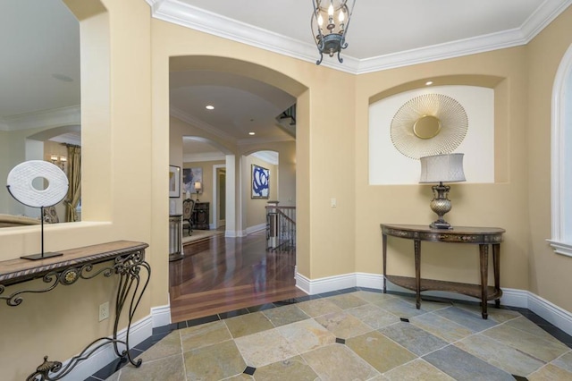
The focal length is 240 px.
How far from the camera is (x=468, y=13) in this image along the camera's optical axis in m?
2.38

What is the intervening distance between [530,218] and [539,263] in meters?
0.46

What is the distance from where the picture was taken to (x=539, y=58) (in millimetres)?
2453

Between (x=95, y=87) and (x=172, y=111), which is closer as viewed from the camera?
(x=95, y=87)

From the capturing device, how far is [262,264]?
434 cm

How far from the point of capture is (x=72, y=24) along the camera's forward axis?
8.40 ft

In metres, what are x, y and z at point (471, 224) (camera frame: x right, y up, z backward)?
(2.16, -0.40, -2.83)

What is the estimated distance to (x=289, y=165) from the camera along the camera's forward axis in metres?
7.44

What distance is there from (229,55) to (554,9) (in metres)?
3.06

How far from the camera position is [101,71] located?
1840 mm

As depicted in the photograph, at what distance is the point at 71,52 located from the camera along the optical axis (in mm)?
3059

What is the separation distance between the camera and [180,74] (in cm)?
332

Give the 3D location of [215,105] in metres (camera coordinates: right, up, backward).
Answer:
(-1.35, 1.65, -4.70)

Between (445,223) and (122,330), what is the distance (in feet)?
10.5

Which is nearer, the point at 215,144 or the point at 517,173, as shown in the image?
the point at 517,173

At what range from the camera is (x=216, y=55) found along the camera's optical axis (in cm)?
253

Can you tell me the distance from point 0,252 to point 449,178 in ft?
11.3

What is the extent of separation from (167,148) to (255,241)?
474 cm

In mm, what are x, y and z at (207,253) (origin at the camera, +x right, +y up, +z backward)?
(-1663, -1340, -5176)

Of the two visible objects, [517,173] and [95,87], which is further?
[517,173]

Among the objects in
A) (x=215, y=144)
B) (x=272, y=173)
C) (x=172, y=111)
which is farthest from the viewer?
(x=272, y=173)

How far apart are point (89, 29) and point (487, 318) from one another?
433 centimetres

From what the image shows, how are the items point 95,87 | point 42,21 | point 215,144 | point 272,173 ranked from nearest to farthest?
point 95,87, point 42,21, point 215,144, point 272,173
